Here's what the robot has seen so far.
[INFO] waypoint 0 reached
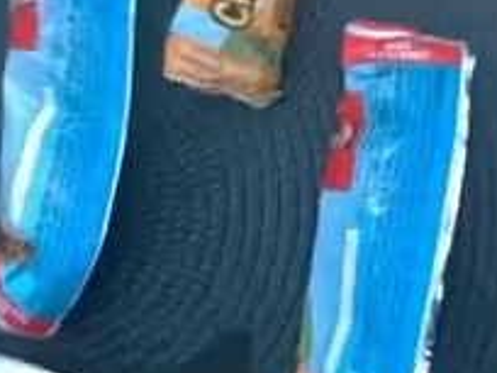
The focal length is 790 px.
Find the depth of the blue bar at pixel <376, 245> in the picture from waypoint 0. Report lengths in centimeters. 21.7
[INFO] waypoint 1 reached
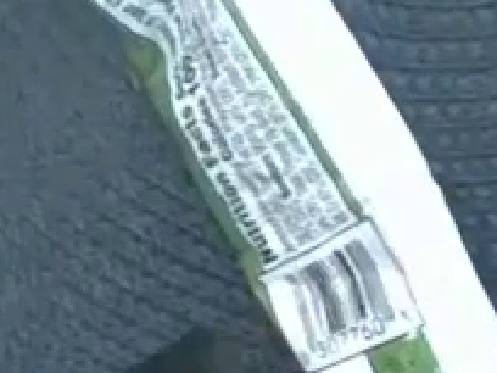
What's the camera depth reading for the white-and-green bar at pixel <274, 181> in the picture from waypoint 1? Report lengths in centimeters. 13.2
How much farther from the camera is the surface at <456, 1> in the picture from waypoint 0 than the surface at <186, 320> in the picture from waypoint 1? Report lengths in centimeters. 8.9
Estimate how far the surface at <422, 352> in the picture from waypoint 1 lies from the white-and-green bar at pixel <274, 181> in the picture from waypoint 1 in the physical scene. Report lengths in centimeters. 3.7
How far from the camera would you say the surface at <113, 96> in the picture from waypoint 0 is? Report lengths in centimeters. 23.2
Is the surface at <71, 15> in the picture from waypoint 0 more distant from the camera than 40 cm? no
